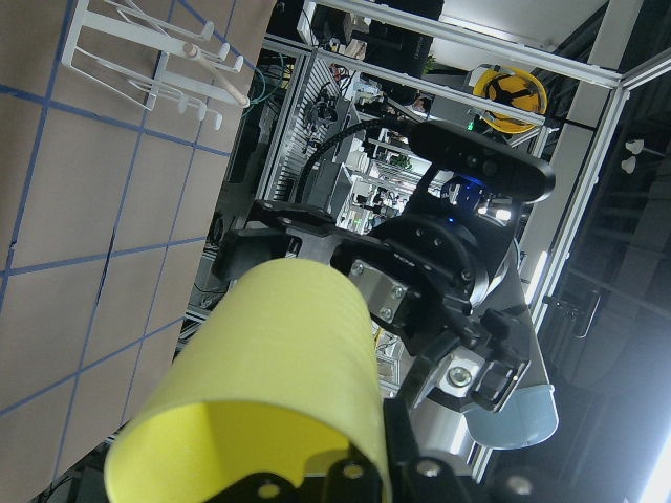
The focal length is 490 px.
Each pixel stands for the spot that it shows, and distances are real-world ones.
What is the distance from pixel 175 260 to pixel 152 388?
38.5 cm

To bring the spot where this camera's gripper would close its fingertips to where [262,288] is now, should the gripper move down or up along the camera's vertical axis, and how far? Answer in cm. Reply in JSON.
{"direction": "up", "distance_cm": 4.6}

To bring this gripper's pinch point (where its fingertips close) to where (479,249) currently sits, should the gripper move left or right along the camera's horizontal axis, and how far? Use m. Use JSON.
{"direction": "right", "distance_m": 0.076}

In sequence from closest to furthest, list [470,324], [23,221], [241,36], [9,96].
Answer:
[470,324] < [9,96] < [23,221] < [241,36]

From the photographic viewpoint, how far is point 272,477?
0.107 metres

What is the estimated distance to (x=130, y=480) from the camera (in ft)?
0.414

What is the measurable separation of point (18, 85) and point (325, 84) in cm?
165.9

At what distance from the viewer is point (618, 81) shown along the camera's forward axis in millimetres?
1167

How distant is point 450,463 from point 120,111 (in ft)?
2.721

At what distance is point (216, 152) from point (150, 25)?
0.462 m

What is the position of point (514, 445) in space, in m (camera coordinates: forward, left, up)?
(0.379, -0.137, -0.150)

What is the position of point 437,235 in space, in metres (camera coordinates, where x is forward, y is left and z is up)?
(0.277, -0.057, 0.010)

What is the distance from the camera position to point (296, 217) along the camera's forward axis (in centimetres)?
27.1

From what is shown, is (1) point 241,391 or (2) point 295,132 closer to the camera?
(1) point 241,391

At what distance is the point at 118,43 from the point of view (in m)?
0.736

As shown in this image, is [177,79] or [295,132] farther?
[295,132]

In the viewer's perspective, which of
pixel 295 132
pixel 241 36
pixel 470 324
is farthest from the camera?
pixel 295 132

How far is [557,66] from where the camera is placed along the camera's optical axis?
1.179m

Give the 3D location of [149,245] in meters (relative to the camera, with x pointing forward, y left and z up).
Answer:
(1.048, 0.407, 0.017)

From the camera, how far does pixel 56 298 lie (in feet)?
2.601

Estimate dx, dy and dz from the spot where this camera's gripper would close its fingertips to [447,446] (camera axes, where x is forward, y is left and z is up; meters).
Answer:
(0.238, -0.077, -0.101)

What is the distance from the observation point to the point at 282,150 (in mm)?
1881

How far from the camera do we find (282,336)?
12.8 centimetres

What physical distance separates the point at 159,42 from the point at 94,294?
0.503 m

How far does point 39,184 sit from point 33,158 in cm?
4.2

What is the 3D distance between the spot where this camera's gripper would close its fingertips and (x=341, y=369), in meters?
0.046

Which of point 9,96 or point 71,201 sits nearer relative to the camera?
point 9,96
